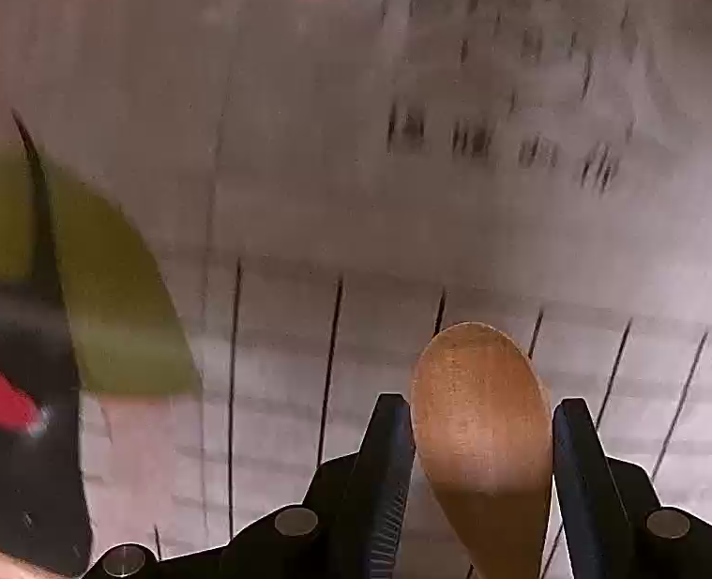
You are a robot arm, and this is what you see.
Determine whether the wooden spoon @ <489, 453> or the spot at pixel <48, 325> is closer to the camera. the wooden spoon @ <489, 453>
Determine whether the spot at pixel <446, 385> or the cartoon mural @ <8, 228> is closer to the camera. the spot at pixel <446, 385>
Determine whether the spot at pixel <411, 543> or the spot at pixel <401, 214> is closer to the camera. the spot at pixel <401, 214>
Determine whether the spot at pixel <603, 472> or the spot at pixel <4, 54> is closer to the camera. the spot at pixel <603, 472>
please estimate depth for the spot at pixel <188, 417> around 245 mm
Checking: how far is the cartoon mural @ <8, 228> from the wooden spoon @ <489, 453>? around 224 mm
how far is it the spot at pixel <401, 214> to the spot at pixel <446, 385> around 110 mm
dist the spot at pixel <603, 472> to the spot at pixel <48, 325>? around 236 mm
